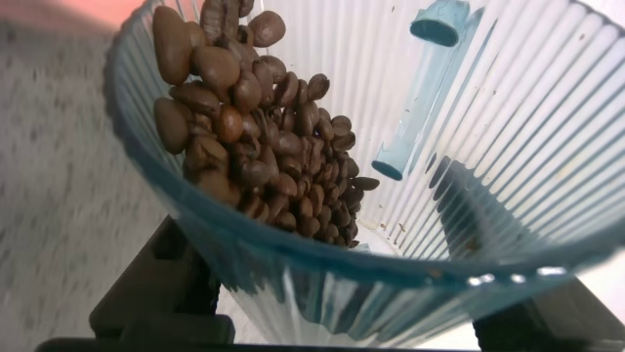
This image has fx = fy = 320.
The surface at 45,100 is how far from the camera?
About 13.2 cm.
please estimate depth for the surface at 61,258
It's roughly 13.5 cm from the lens.
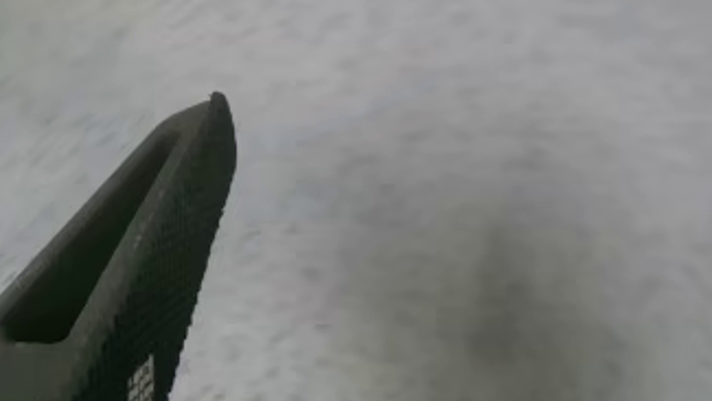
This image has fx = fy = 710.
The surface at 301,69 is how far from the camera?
About 35.3 cm.
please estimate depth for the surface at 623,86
It's roughly 36.7 cm from the lens.
